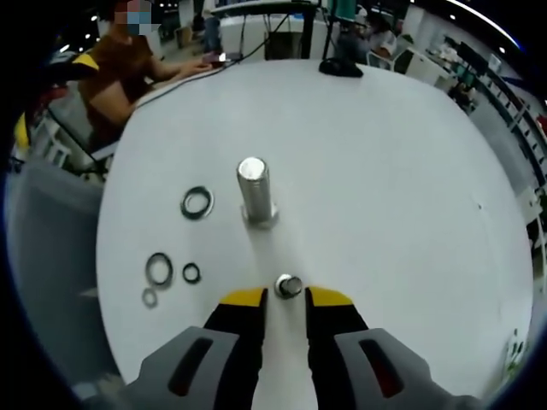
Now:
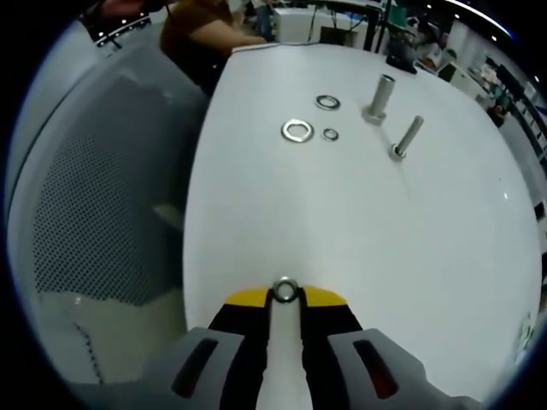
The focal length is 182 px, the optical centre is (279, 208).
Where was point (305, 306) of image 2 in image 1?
on the gripper
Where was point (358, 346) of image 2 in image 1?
on the gripper
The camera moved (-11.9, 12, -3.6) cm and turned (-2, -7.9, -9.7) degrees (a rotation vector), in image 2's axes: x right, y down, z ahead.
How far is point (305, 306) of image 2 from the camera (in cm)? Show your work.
Match in image 1: it moves with the camera, so can't triangulate
Depth ≈ 8.5 cm
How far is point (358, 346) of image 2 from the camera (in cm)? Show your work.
Match in image 1: it moves with the camera, so can't triangulate
Depth ≈ 5.1 cm
